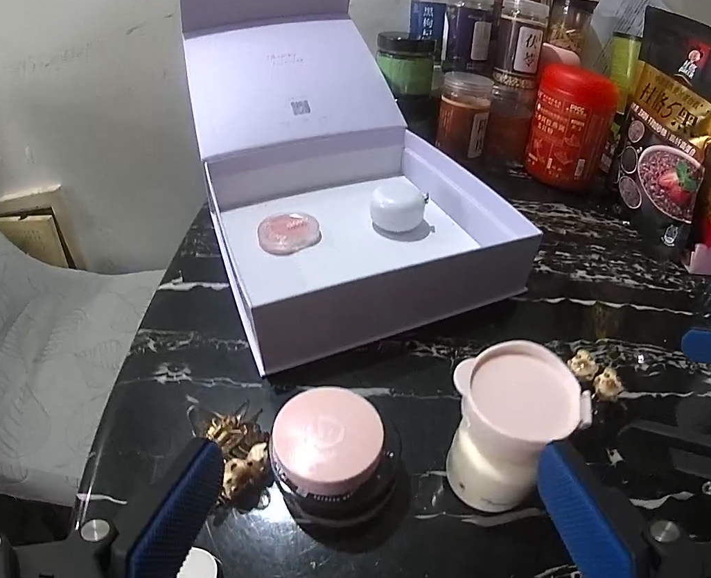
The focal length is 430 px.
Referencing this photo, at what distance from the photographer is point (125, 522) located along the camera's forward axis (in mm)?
70

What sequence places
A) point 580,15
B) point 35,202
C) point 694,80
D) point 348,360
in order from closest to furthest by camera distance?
1. point 348,360
2. point 694,80
3. point 580,15
4. point 35,202

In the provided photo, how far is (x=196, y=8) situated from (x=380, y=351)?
18.62 inches

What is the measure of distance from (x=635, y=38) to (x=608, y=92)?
148 mm

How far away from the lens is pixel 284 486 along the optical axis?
190mm

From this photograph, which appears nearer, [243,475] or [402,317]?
[243,475]

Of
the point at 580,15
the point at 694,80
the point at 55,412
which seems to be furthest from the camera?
the point at 55,412

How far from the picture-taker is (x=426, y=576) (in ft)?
0.583

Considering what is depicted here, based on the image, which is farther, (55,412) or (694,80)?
(55,412)

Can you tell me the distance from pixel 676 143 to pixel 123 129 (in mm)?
839

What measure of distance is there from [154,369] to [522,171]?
1.635 feet

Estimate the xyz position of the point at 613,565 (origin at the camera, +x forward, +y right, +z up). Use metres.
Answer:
(0.058, 0.050, -0.053)

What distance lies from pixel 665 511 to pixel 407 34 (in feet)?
1.858

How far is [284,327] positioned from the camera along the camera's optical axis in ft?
0.841

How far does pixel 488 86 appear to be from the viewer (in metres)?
0.444

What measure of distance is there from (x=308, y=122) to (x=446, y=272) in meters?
0.245

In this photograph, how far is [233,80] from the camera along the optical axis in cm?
42.7

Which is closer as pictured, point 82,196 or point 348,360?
point 348,360

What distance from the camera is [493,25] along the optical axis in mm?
449

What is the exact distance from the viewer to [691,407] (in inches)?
9.75

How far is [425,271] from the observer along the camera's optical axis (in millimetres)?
278

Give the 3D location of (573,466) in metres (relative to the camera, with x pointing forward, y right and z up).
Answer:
(0.090, 0.054, -0.044)

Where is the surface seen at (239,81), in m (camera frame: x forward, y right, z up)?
(0.428, -0.133, 0.234)
